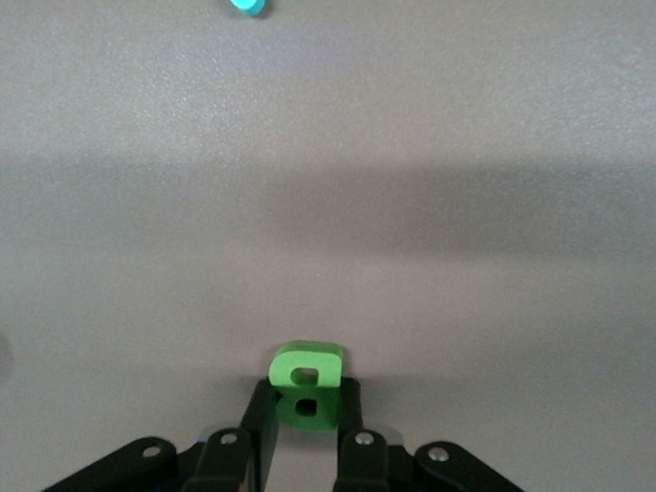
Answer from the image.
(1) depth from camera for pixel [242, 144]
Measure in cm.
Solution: 14.1
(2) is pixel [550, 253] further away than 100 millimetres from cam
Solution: yes
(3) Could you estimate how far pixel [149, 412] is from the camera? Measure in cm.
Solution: 16.4
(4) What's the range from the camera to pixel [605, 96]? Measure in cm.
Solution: 12.9
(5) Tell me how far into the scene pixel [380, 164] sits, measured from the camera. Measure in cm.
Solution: 13.9
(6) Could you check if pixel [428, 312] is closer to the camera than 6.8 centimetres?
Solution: no
